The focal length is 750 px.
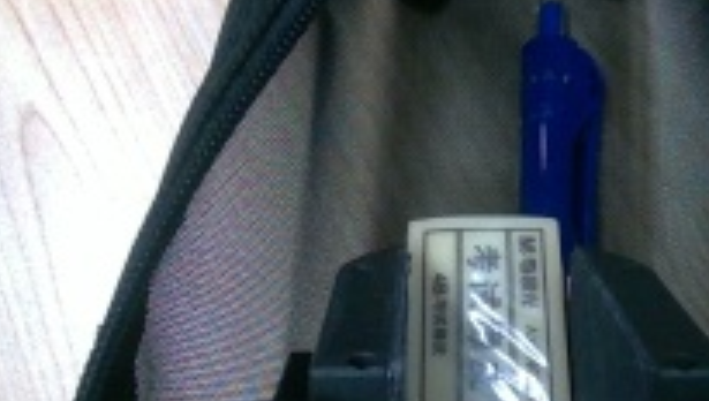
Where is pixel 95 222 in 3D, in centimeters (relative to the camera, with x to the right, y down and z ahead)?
(-5.5, 0.5, 16.6)

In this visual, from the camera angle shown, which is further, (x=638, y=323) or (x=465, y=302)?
(x=465, y=302)

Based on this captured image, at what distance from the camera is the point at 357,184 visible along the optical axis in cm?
16.0

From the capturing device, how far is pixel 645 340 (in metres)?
0.07

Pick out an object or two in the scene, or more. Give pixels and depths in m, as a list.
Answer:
- blue pen (555, 126): 0.147 m
- small white eraser (485, 337): 0.097 m

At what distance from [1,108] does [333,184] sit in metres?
0.08

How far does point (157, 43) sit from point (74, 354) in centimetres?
7.1

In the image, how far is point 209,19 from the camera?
0.578 feet

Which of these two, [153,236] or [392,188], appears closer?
[153,236]

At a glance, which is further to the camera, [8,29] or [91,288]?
[8,29]

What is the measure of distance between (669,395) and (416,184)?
0.09 m

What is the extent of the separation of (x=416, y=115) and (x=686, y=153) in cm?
5.7

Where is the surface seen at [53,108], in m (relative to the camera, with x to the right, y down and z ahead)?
(-0.066, -0.020, 0.176)

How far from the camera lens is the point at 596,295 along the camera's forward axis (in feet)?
0.29

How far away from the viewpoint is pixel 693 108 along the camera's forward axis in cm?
15.4

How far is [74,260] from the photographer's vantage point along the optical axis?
16.5cm

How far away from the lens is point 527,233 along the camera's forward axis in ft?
0.35

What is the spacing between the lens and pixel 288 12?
8.8 centimetres
